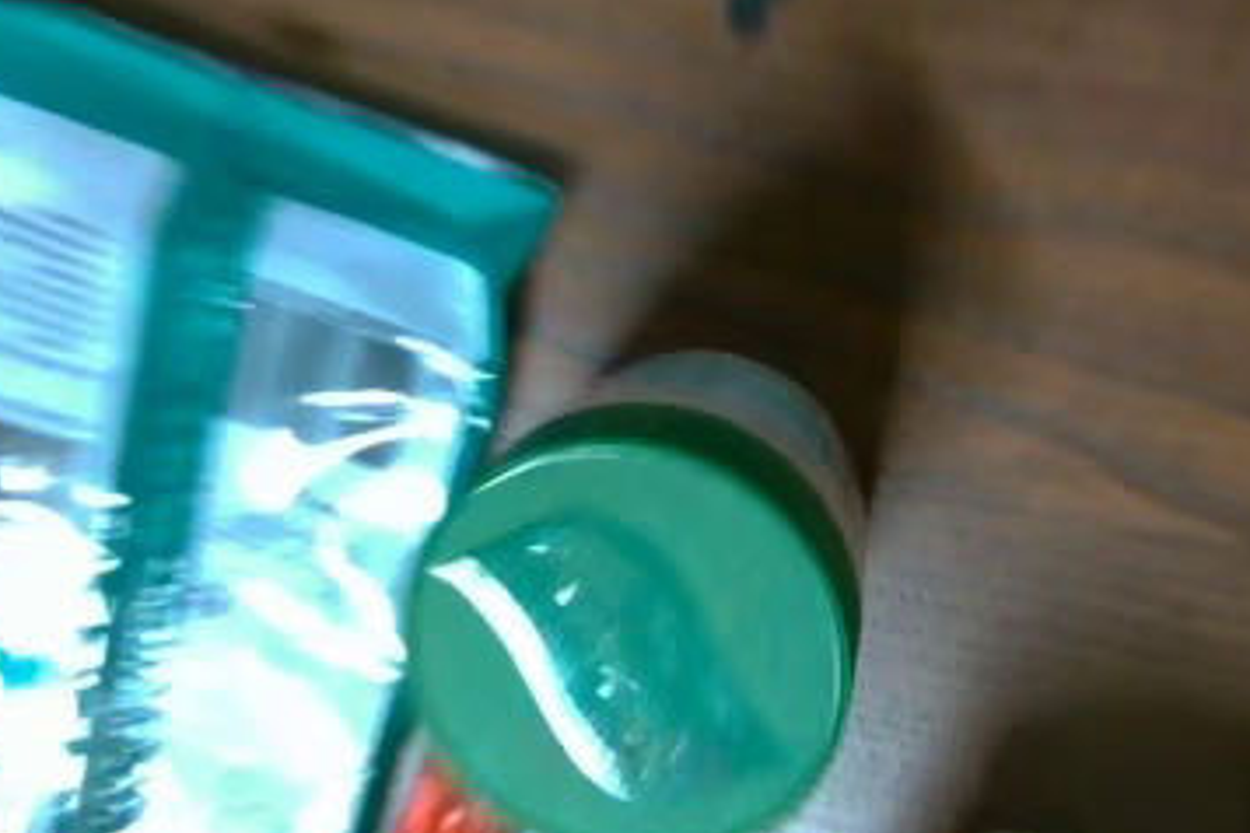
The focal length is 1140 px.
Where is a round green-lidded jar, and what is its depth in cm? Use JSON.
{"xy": [642, 572], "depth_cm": 15.0}
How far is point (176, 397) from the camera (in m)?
0.232
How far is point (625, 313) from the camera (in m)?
0.230
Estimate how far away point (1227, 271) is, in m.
0.208
